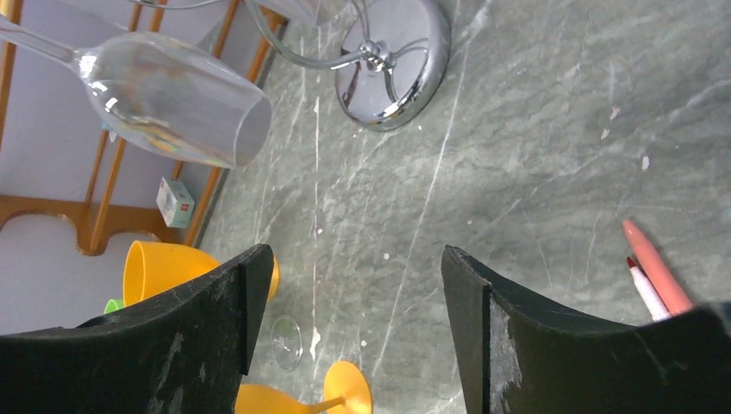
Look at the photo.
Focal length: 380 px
The left-right offset of the stem near <52, 49> with respect to the end effector is 155 millimetres to the left.
The camera is separated from the stem near <52, 49> by 185 millimetres.
